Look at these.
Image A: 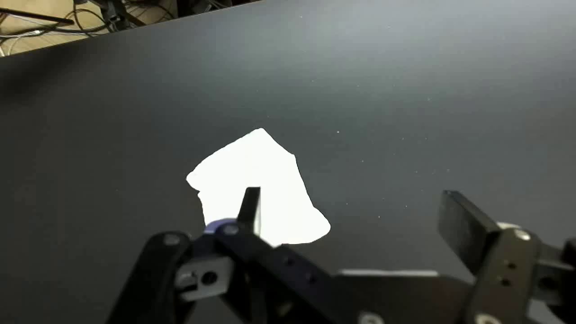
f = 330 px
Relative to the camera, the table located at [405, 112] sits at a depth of 51 cm.
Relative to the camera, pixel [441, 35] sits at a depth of 49 cm.
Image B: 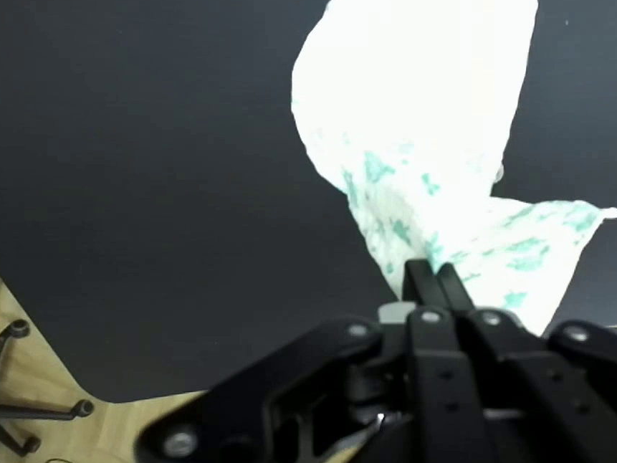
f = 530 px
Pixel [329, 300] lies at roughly 64 cm from the camera.
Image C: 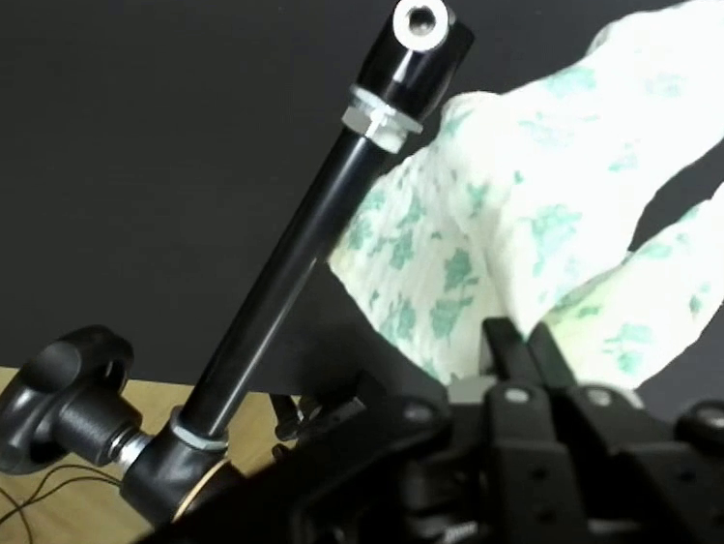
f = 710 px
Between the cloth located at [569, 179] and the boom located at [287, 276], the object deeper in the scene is the boom.
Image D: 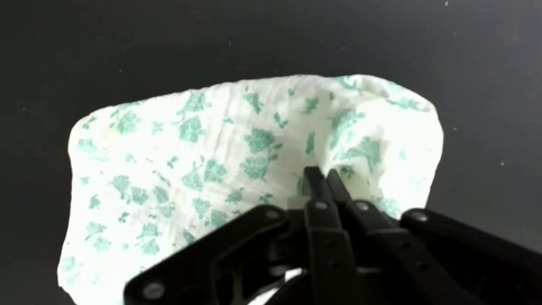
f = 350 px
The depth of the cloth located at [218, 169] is 19 cm.
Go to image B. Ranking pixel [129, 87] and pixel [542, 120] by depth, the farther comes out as pixel [129, 87].
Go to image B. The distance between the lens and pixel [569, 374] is 10 cm.
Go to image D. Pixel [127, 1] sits 18 cm from the camera.
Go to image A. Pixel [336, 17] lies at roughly 49 cm from the camera.
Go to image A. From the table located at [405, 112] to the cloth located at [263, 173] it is 24 cm.
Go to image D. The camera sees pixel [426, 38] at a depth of 19 cm.
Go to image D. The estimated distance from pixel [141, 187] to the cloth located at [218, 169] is 5 cm.
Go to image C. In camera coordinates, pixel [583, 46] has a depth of 39 cm.
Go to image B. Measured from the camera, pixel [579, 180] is 51 cm away.
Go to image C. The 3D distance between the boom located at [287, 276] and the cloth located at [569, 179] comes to 14 cm.
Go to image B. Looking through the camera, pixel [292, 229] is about 60 cm away.
